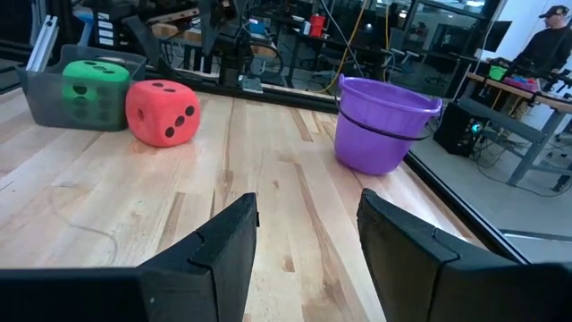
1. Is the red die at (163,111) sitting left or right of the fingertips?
With respect to the fingers, the red die at (163,111) is located on the left.
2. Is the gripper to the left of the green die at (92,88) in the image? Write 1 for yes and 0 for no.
0
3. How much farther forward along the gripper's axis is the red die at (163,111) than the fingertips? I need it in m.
The along-axis distance from the fingertips to the red die at (163,111) works out to 0.306 metres.
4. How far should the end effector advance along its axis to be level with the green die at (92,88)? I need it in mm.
Moving straight along its axis, the tool tip reaches the level of the green die at (92,88) after 316 millimetres.
